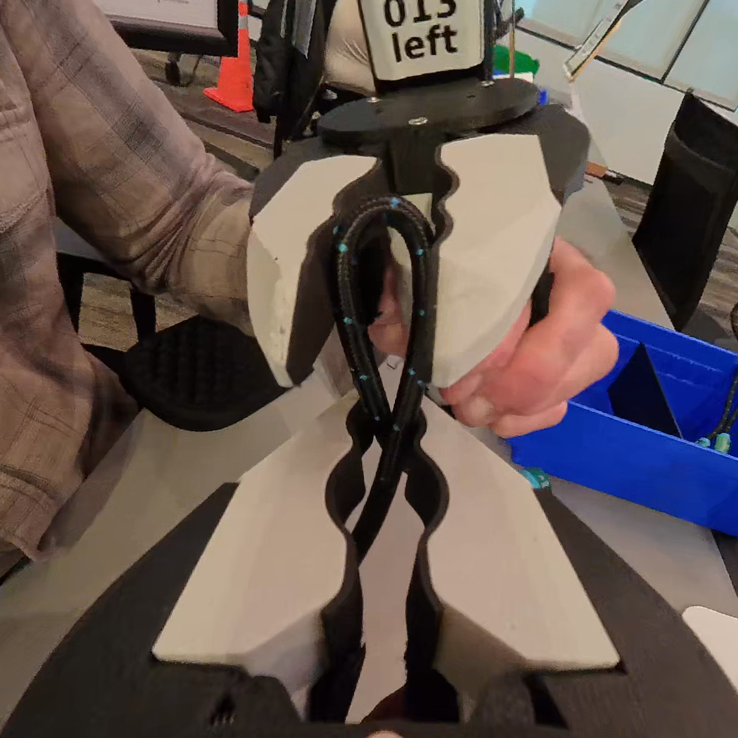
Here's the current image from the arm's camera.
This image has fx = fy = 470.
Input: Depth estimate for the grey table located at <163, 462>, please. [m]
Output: About 0.38 m from the camera.
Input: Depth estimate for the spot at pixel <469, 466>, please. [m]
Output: About 0.10 m from the camera.
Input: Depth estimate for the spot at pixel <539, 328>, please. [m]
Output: About 0.16 m from the camera.
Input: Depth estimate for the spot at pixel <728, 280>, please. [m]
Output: About 3.51 m from the camera.
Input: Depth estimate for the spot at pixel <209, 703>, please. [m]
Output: About 0.05 m from the camera.
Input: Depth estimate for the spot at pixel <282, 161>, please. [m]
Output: About 0.16 m from the camera.
